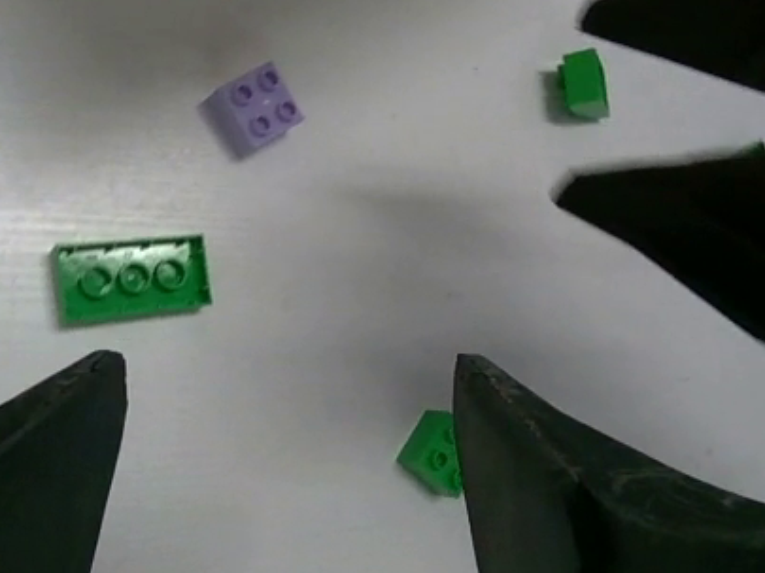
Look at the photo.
The width across the small green brick near column 106, row 282 works out to 0.033 metres.
The overall length of the small green brick near column 106, row 282 works out to 0.066 metres.
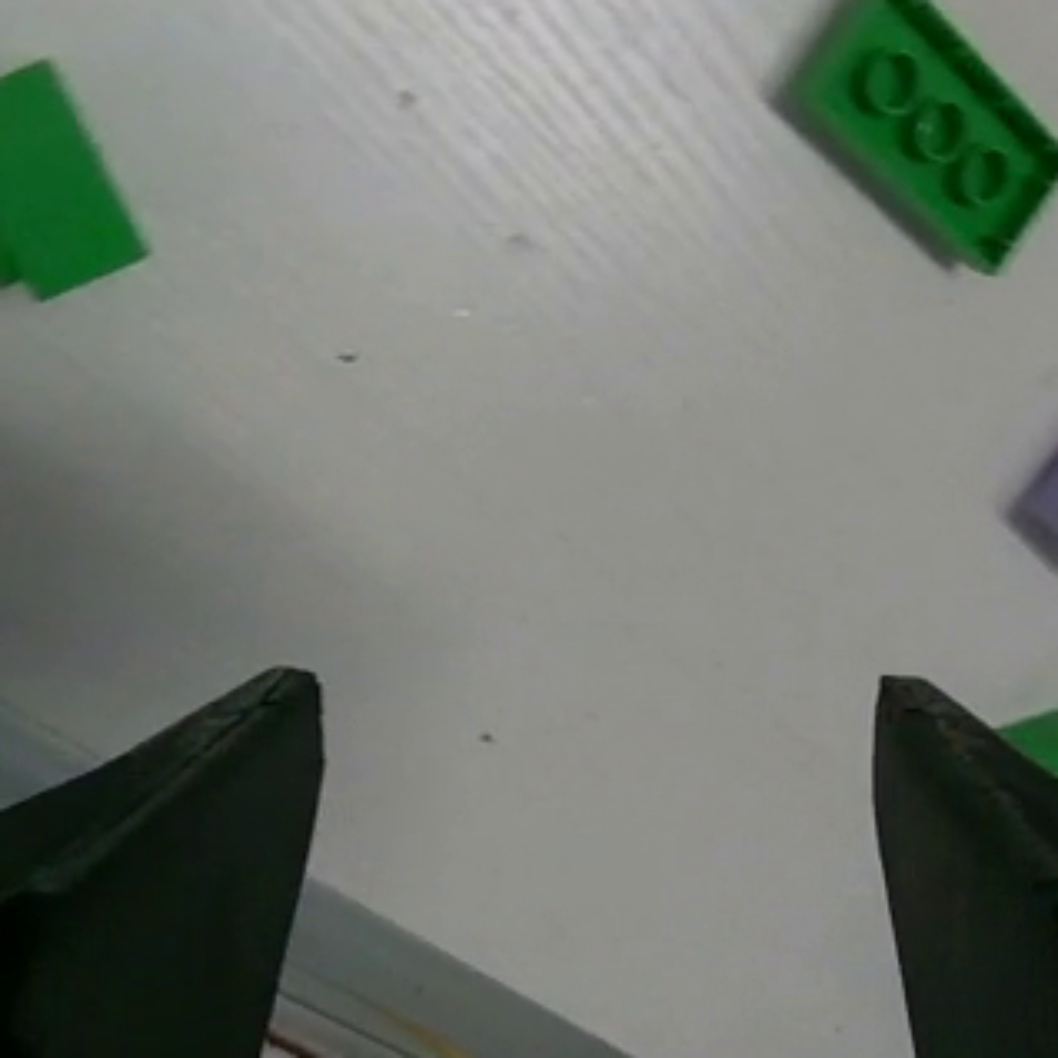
The width across the green studded plastic brick near column 896, row 91 works out to 0.035 metres.
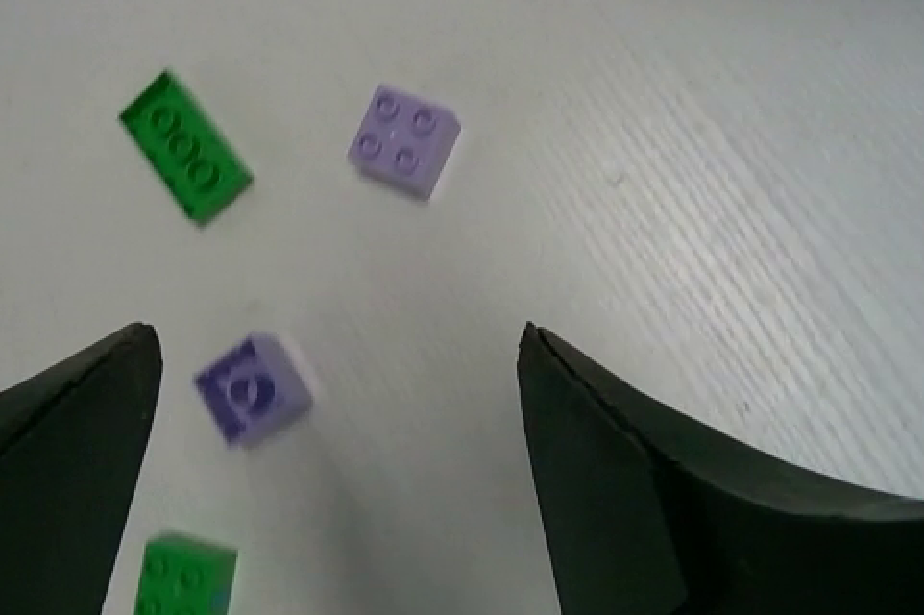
The width across the green brick near column 166, row 123 works out to 0.033 metres.
